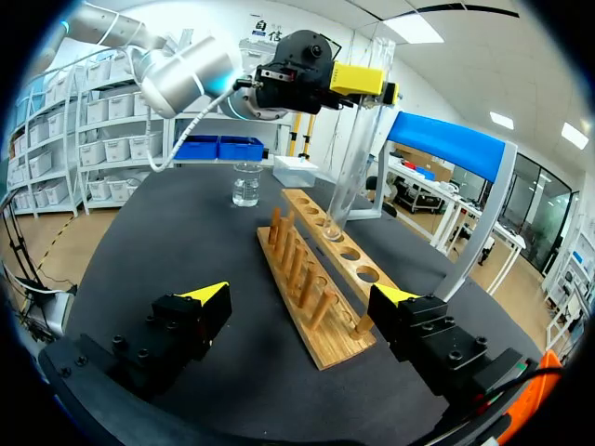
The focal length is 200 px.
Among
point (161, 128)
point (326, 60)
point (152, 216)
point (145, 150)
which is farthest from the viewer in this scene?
point (161, 128)

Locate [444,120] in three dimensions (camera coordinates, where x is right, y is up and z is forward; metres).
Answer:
(3.436, 2.316, 3.334)

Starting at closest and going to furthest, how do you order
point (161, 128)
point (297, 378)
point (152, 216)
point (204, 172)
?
point (297, 378) < point (152, 216) < point (204, 172) < point (161, 128)

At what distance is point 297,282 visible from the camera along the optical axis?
22.1 cm

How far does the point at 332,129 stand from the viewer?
8.173 feet

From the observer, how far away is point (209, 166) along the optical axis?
0.645 metres

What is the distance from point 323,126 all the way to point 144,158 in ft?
7.145

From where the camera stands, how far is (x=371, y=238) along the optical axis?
394 mm

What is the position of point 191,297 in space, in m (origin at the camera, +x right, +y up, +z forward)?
(-0.048, -0.035, 0.071)

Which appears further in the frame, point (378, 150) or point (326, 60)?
point (378, 150)

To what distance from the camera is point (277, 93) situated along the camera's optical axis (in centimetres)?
18.8

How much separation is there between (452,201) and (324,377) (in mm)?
1793

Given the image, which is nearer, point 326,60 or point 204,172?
point 326,60

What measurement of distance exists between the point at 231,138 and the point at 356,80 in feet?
7.147

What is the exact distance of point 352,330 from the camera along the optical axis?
0.179 m

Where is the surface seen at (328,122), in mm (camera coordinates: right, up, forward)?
(366, 1278, 2414)

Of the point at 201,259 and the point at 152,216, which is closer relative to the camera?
the point at 201,259

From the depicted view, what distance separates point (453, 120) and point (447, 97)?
0.906 m

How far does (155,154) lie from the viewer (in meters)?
1.460

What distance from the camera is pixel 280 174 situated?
23.62 inches

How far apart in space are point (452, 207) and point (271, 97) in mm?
1792

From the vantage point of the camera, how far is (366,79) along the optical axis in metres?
0.113

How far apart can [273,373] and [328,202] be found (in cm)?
43.9
